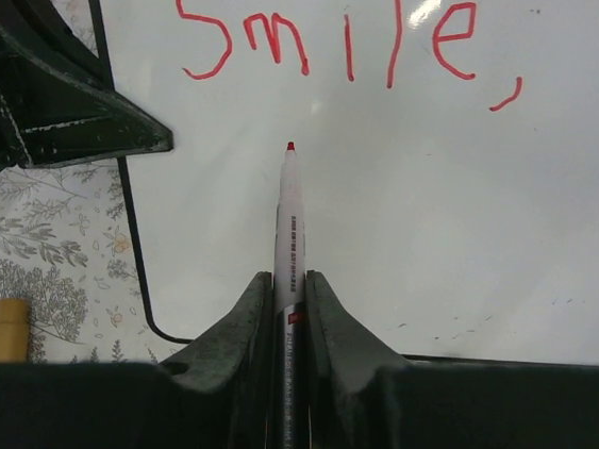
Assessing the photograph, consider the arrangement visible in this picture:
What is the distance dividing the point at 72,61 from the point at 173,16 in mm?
64

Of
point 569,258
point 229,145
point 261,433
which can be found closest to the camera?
point 261,433

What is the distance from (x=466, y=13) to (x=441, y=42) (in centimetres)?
1.8

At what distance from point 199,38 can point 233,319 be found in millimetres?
191

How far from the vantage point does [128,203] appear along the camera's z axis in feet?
0.983

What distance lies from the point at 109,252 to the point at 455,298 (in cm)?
29.9

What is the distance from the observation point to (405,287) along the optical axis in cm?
33.3

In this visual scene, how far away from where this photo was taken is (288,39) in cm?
24.7

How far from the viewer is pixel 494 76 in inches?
9.90

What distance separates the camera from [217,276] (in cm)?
33.4

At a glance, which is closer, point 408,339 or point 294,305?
point 294,305

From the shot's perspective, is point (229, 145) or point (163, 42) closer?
point (163, 42)

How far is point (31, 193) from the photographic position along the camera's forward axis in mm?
430

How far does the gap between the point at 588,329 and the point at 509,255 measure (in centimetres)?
10.4

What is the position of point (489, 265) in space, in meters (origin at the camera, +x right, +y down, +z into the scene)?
(0.130, 0.028, 0.316)

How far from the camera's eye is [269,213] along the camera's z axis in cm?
30.5

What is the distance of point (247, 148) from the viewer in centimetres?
28.2

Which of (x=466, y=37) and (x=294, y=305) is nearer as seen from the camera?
(x=294, y=305)

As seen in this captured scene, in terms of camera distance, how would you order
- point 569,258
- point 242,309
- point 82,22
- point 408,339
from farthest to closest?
point 82,22, point 408,339, point 569,258, point 242,309

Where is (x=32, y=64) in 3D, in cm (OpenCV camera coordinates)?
(-14.1, -8.5, 23.9)

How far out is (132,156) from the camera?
28.1 cm

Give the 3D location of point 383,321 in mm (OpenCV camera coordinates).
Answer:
(64, 74, 351)

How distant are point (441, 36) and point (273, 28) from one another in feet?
0.290
